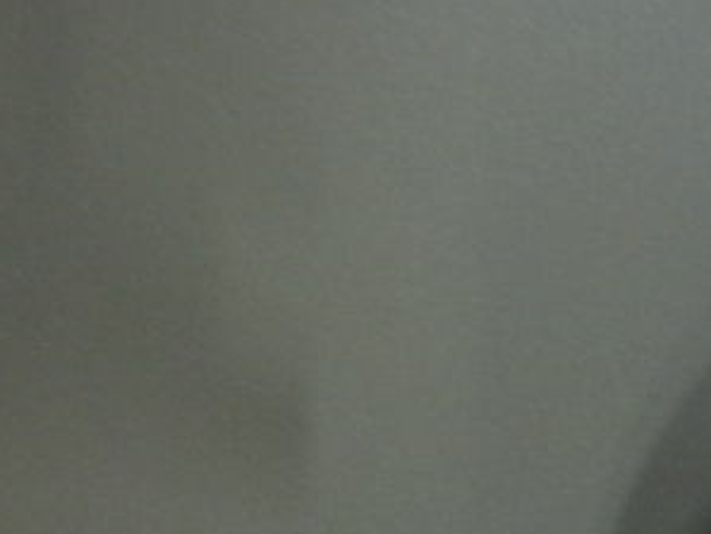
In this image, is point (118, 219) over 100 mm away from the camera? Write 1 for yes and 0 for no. 1
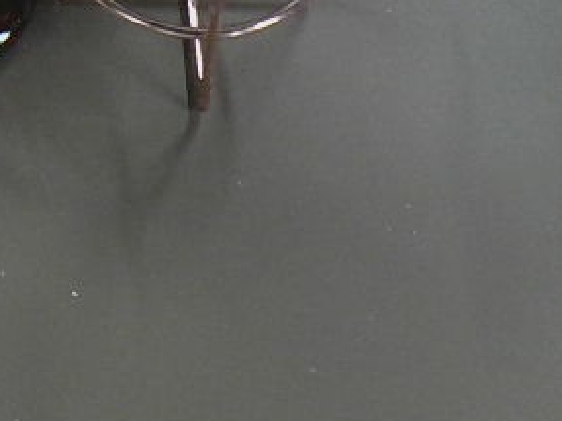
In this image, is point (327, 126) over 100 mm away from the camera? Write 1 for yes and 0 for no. 1
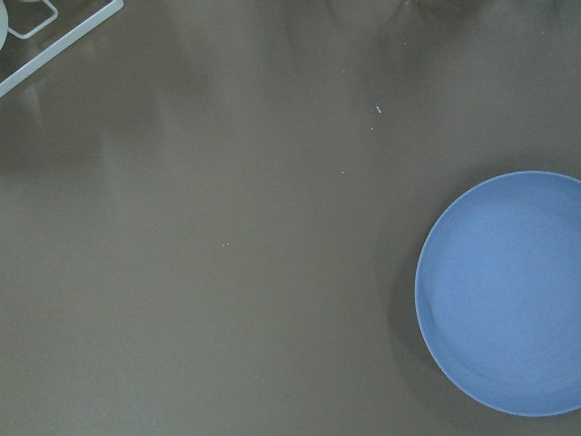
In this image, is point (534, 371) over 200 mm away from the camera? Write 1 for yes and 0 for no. 1
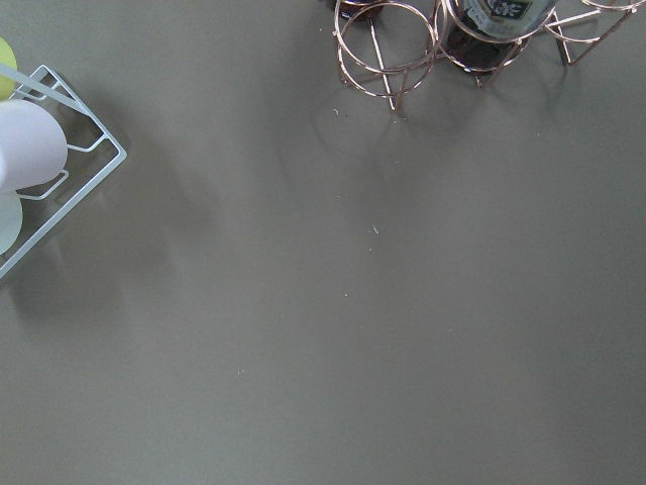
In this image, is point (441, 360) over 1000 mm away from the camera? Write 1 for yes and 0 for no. 0
